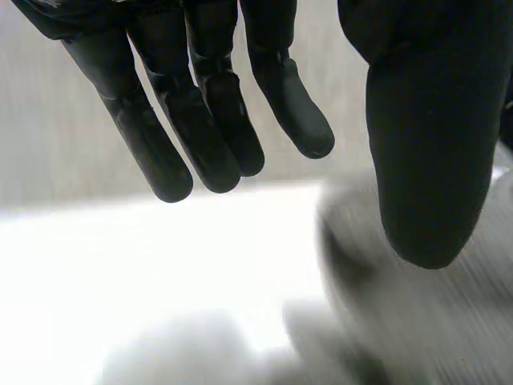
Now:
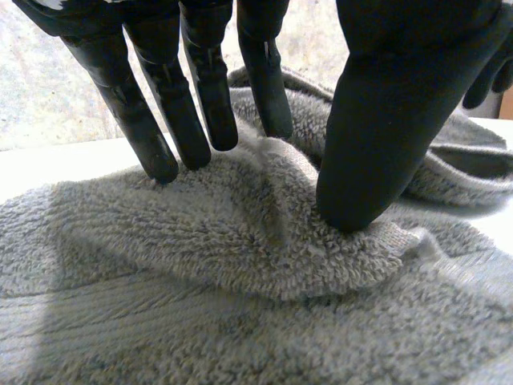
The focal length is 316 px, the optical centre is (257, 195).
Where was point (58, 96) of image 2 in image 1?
hidden
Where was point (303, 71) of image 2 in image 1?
hidden
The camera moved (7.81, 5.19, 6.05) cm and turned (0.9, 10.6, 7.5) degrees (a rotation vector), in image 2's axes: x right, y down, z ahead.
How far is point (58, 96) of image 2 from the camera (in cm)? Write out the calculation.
In image 1: hidden, so can't triangulate
Estimated depth ≈ 52.7 cm
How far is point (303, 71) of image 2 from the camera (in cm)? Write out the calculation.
In image 1: hidden, so can't triangulate
Estimated depth ≈ 71.4 cm
